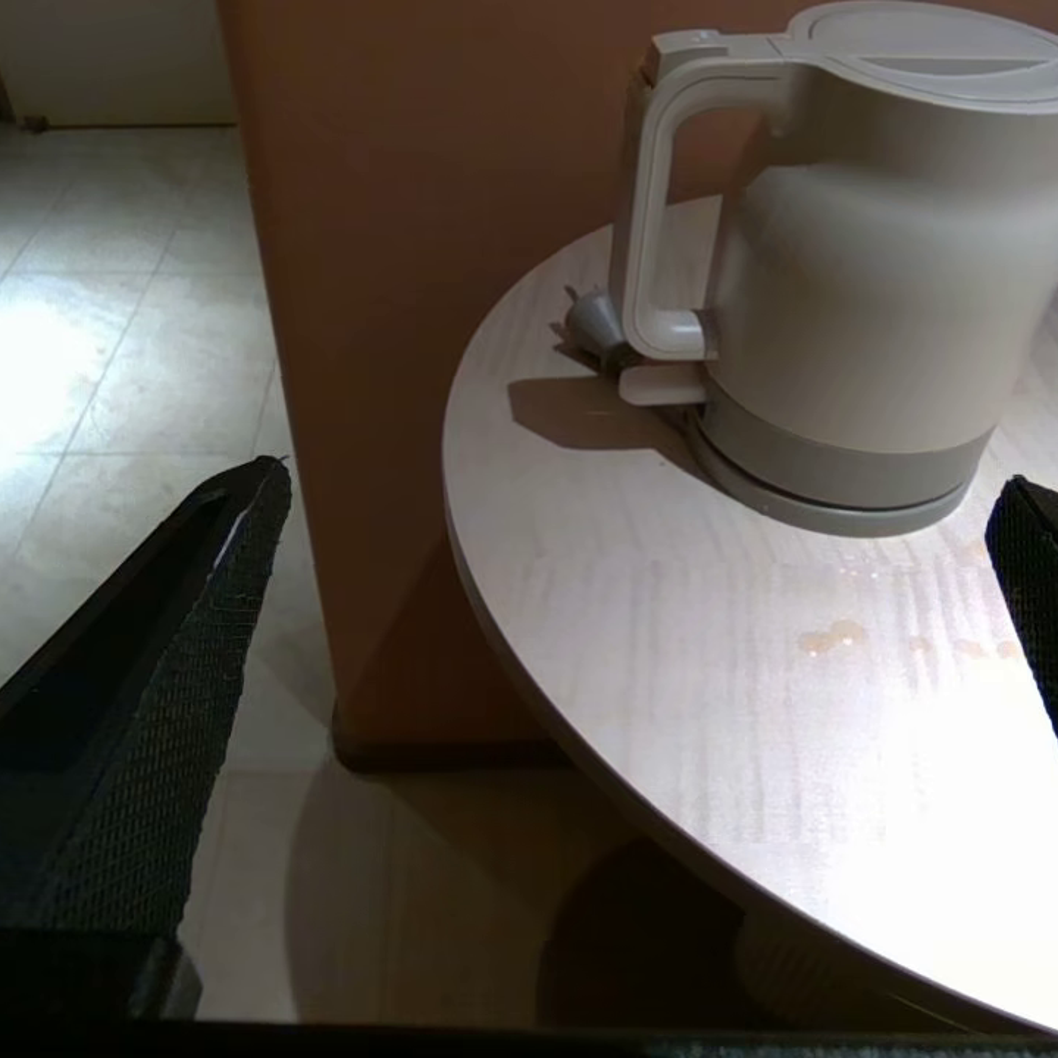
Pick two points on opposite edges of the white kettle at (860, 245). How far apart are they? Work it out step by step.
True size: about 16.8 cm
Endpoints: (626, 148), (1041, 321)
Size in pixels = sqrt((1041 - 626)^2 + (321 - 148)^2) = 450 px
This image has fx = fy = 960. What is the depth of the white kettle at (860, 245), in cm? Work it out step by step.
Depth = focal length * true size / size in pixels = 960 * 16.8 / 450 = 35.8 cm
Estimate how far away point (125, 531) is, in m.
1.022
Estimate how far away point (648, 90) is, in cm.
33.8
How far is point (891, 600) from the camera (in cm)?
38.9
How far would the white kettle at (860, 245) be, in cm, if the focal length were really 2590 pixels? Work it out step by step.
Depth = focal length * true size / size in pixels = 2590 * 16.8 / 450 = 96.7 cm
